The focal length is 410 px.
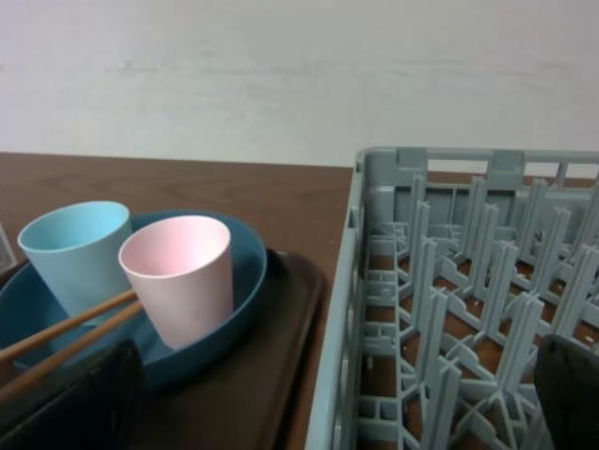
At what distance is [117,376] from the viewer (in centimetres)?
8.8

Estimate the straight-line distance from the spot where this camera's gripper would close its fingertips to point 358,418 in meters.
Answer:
0.177

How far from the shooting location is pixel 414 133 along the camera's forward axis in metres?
0.547

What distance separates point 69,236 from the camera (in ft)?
1.107

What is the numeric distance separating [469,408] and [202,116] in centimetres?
52.4

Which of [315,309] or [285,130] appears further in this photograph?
[285,130]

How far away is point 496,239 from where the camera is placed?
39.4cm

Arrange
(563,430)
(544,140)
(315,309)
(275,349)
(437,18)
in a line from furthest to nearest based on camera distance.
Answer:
(544,140) > (437,18) > (315,309) > (275,349) > (563,430)

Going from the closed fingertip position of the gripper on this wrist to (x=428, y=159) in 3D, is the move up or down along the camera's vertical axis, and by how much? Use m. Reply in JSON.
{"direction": "up", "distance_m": 0.098}

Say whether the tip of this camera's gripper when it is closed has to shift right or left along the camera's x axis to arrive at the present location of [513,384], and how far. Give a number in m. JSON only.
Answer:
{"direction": "right", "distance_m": 0.129}

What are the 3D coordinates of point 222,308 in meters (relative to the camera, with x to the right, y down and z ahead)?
(-0.054, 0.059, 0.292)

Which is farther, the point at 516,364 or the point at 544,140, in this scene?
the point at 544,140

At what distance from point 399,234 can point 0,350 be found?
33.1cm

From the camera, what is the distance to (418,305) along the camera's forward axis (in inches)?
12.07

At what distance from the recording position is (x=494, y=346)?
11.49 inches

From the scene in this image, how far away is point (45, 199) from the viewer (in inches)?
22.18

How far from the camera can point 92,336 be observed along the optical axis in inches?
10.62

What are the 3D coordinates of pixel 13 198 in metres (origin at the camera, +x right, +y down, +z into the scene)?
(-0.385, -0.037, 0.573)

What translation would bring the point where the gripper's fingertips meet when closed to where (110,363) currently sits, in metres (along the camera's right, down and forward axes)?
(-0.046, -0.006, -0.009)

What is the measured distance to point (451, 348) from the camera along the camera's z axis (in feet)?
0.927

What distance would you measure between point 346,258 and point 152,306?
0.138 m

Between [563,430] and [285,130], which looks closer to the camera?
[563,430]

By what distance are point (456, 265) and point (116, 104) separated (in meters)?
0.547

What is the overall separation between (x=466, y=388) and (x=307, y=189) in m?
0.344

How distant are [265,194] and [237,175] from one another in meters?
0.079

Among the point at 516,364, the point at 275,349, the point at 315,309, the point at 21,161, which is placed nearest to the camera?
the point at 516,364

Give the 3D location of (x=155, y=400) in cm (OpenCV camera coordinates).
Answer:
(-9.7, 11.8, 28.1)
